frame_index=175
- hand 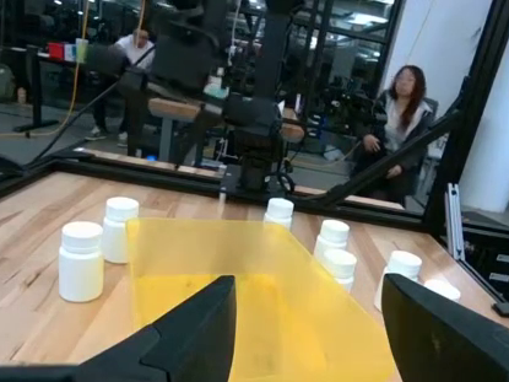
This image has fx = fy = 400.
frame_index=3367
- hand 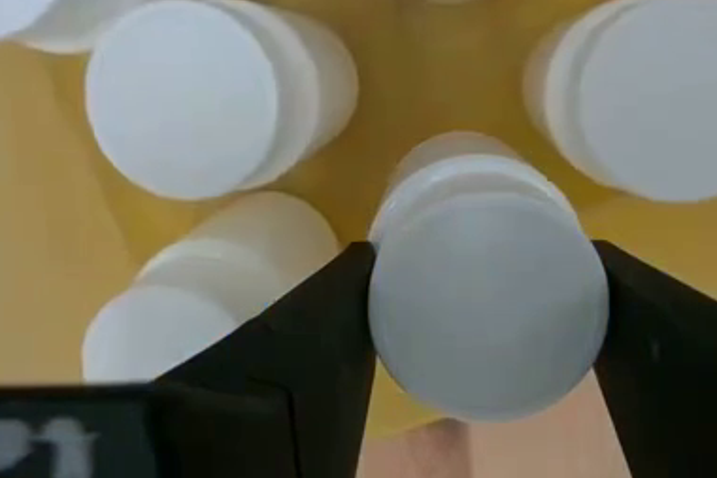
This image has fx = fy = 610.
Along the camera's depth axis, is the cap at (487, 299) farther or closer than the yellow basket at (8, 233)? closer
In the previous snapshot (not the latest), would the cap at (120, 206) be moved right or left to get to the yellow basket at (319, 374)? right
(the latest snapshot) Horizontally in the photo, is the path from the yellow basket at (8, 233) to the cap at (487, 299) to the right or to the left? right
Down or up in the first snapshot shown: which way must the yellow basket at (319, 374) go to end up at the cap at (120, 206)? up
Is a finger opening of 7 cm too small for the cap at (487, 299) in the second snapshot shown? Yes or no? no
